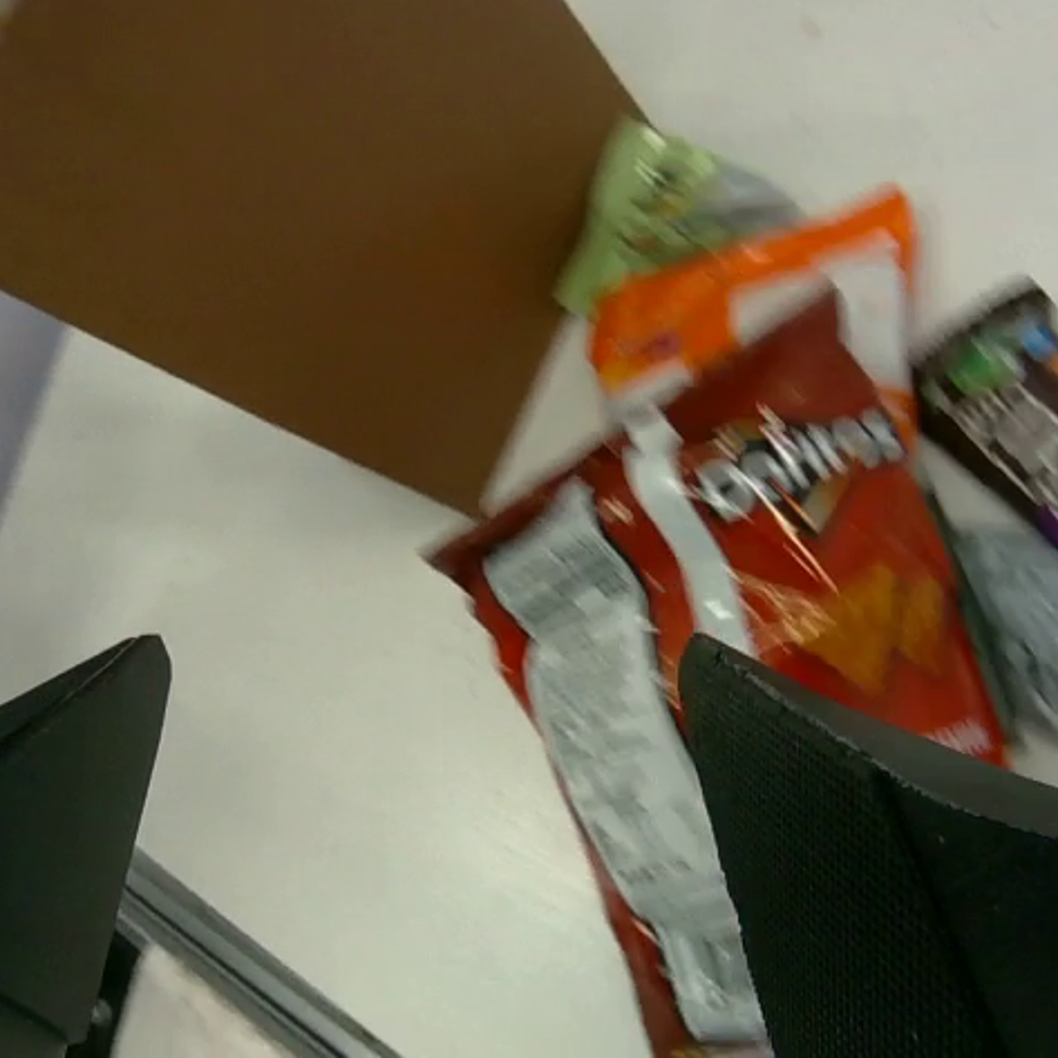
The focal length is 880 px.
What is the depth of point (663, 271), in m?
0.38
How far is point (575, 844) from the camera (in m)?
0.36
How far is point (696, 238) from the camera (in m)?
0.37
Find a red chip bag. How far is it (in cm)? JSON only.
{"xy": [757, 520], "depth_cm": 26.2}
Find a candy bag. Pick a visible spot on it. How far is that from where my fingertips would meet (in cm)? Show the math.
Where the fingertips would meet: at (416, 641), depth ≈ 14.9 cm
Candy bag: at (678, 320), depth ≈ 35.9 cm
Ahead = object depth − fingertip depth = 35.9 − 14.9 = 21.0 cm
Right of the fingertips ≈ 10.5 cm
Down from the fingertips ≈ -10.6 cm
Distance = √(ahead² + right² + down²) = √(21.0² + 10.5² + (-10.6)²) = 25.8 cm
